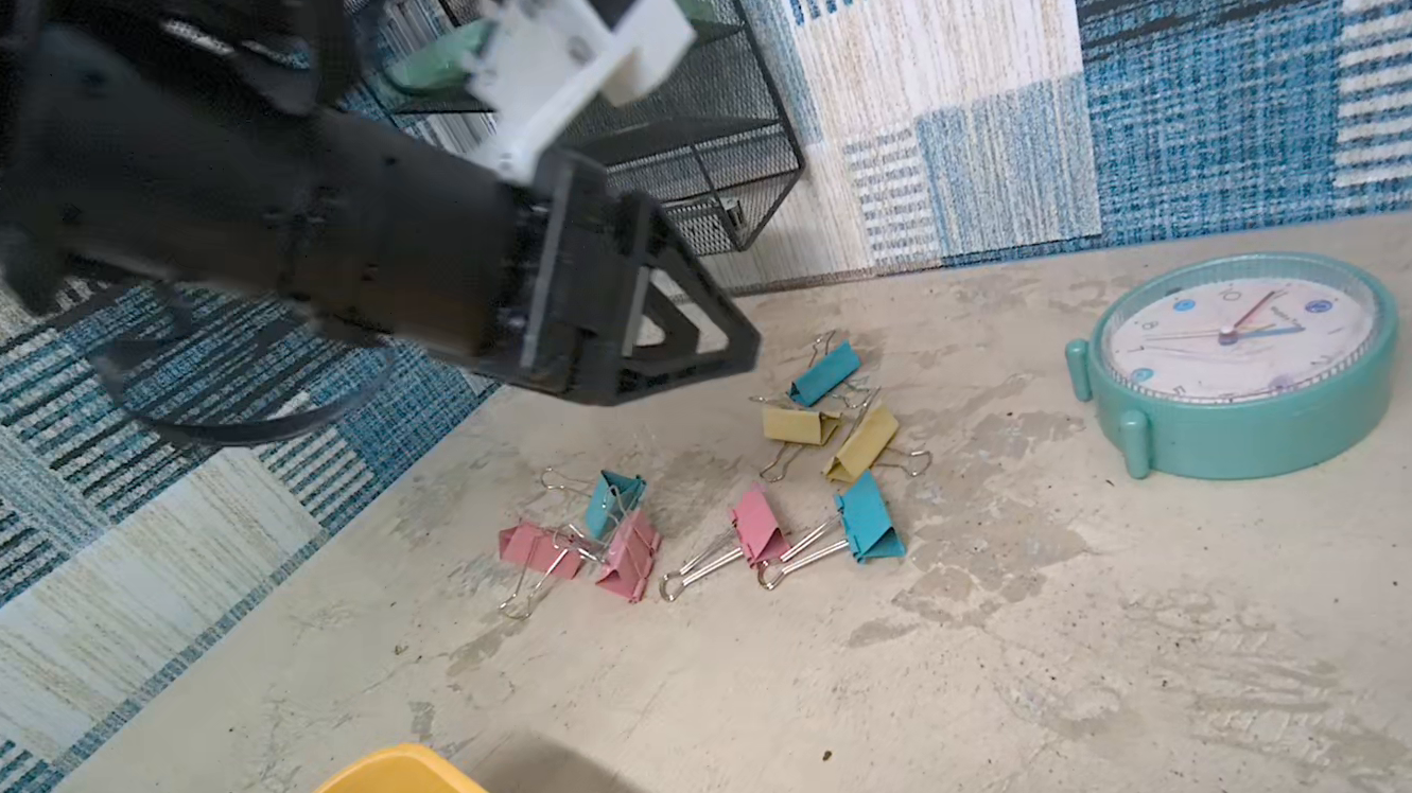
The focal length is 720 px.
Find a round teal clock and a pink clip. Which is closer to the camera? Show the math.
Round teal clock: pixel (1237, 362), depth ~ 33.2 cm
Pink clip: pixel (635, 543), depth ~ 43.9 cm
Compare the depths: 33.2 < 43.9
Answer: round teal clock
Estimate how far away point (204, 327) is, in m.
0.644
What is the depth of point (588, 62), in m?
0.240
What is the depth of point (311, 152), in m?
0.187
